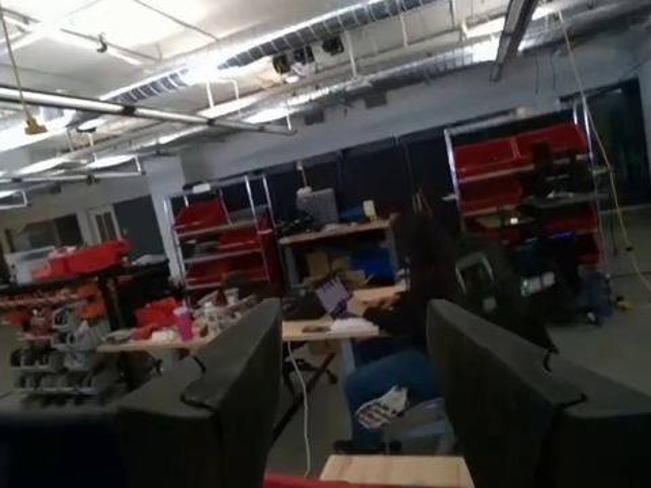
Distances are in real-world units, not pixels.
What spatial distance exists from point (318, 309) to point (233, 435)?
7.779 feet

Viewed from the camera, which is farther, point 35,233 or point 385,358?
point 35,233

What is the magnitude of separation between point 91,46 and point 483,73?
165.61 inches

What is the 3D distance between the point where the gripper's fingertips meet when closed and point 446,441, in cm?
238.4

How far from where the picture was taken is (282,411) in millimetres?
3086

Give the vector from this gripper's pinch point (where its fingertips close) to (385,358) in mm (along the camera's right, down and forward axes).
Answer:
(284, 537, 2025)

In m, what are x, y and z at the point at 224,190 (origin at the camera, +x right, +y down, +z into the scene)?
(-1.355, -0.716, 5.867)

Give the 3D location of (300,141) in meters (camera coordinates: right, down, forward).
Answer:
(-0.329, -1.326, 5.708)

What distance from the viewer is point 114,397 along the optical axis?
287.4cm

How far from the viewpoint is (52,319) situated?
9.239 ft

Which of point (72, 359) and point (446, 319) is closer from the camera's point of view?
point (446, 319)

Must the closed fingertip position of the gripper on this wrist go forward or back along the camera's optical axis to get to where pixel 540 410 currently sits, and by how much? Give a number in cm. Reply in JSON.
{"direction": "back", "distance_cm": 4.7}

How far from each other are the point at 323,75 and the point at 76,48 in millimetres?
2429

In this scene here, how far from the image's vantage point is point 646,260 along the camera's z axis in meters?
4.52

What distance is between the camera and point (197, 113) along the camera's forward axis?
5.01 m

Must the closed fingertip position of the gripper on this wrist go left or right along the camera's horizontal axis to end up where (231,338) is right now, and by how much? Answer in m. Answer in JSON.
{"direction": "left", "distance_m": 0.026}

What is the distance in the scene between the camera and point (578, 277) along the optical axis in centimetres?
371.1

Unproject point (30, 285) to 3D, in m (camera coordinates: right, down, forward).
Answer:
(-1.989, 0.279, 2.897)

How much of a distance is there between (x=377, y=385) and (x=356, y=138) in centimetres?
401.4

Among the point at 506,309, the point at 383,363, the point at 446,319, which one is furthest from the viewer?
the point at 383,363

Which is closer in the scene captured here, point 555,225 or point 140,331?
point 140,331

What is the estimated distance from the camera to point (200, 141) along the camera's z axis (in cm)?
587.7

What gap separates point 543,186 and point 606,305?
3.921 ft

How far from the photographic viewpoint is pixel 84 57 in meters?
3.70

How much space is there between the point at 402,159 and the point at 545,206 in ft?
6.25

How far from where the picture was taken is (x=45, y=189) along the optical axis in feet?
18.76

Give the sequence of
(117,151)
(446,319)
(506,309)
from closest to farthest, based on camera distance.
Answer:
(446,319)
(506,309)
(117,151)
